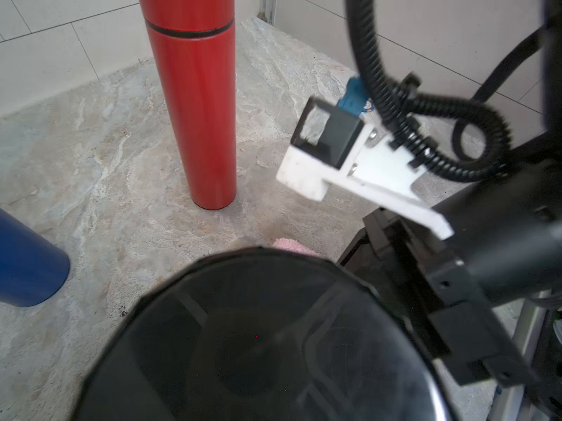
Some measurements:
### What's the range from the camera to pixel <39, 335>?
About 205 millimetres

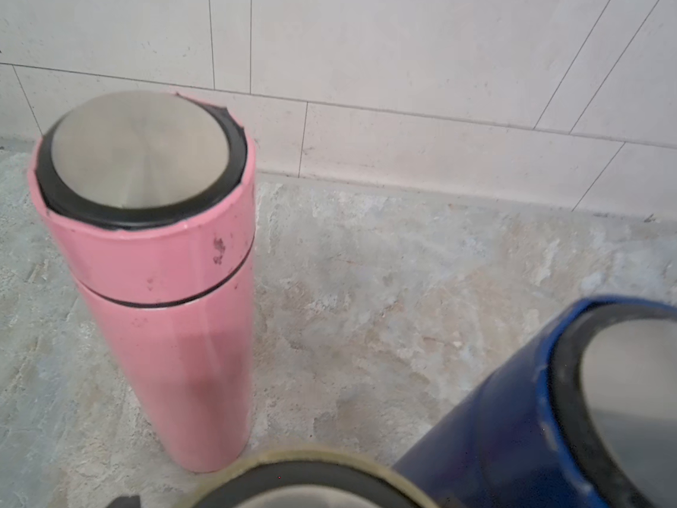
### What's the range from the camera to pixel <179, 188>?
About 101 millimetres

